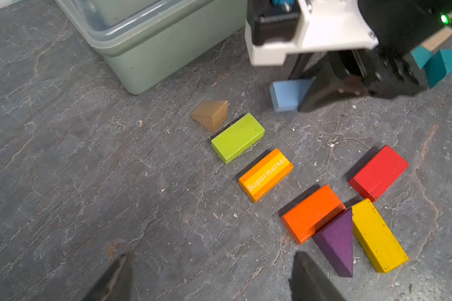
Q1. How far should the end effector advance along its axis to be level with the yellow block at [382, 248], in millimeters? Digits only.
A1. 109

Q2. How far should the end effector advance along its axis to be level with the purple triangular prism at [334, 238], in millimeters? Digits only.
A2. 109

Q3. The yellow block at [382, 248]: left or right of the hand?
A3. right

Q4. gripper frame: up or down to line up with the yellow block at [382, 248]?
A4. down

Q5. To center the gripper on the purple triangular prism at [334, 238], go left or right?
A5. right

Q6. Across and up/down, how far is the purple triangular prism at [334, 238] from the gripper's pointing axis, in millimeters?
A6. right by 116 and down by 111

